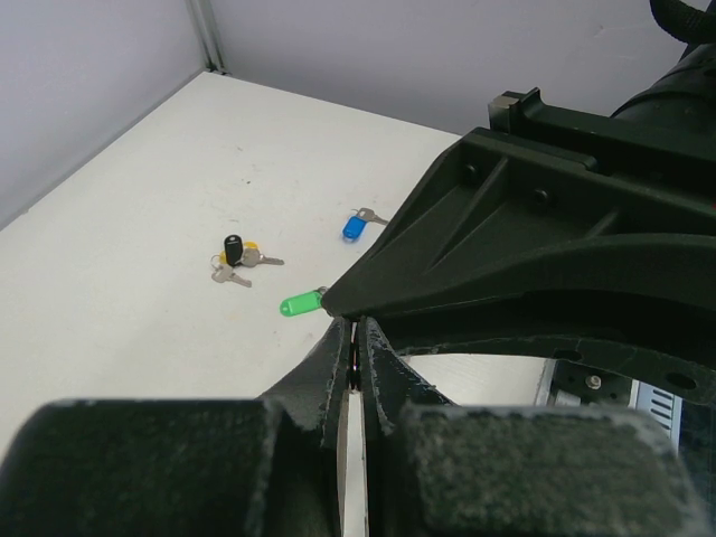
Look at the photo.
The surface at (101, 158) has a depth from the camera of 67.8 centimeters.
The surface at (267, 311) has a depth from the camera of 50.0 centimeters.
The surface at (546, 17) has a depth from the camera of 54.4 centimeters.
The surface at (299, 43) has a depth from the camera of 74.8 centimeters.
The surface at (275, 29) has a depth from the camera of 75.2 centimeters.
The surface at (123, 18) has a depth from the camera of 68.0 centimeters.
